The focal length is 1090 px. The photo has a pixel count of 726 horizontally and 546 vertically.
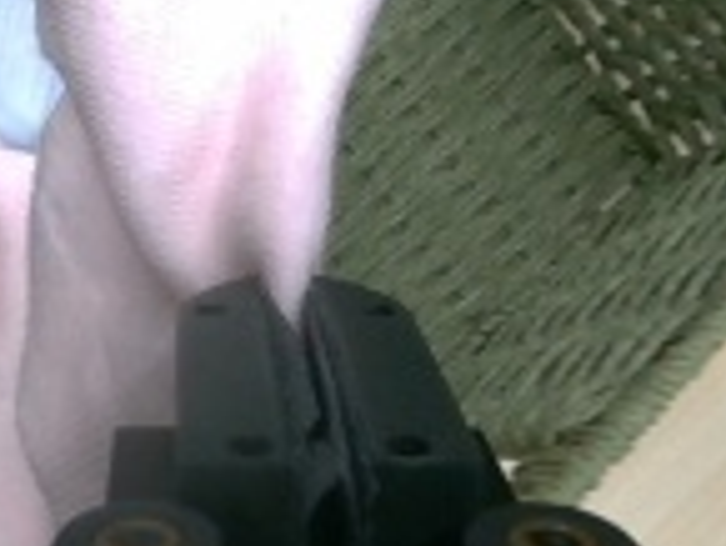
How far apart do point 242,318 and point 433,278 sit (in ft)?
0.749

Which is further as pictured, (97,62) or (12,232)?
(12,232)

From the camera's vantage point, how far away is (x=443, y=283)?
331mm

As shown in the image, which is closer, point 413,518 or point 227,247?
point 413,518

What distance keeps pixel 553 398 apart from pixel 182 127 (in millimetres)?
143

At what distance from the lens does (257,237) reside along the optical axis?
0.121 meters

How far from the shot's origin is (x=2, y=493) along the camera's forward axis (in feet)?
0.683

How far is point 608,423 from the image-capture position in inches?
8.28

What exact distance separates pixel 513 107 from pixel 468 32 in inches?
1.08

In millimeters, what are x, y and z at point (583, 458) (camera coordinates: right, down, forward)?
(39, 34, 205)

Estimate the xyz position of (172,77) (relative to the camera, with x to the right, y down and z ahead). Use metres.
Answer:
(-0.021, -0.021, 0.118)

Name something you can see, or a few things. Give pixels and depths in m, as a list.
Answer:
- pink sock [197, 97]: 0.120 m

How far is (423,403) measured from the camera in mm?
89

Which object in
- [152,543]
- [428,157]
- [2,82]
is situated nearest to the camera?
[152,543]

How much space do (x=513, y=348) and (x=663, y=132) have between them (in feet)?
0.335

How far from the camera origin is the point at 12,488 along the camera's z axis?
20.8 centimetres

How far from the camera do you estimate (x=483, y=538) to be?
0.075m

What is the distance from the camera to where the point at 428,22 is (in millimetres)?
345
